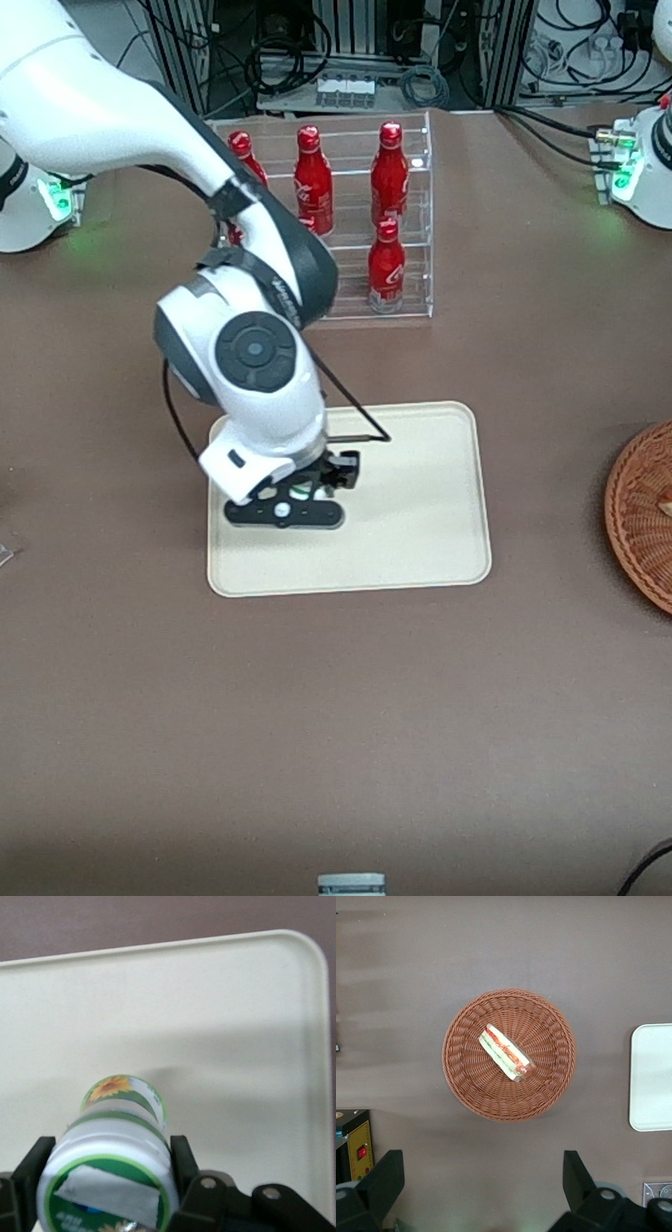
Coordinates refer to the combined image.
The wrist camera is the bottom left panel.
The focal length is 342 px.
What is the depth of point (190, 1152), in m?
0.13
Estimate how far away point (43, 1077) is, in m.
0.28
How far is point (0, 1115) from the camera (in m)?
0.29
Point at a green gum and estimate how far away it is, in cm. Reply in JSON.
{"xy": [110, 1157], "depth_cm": 12.0}
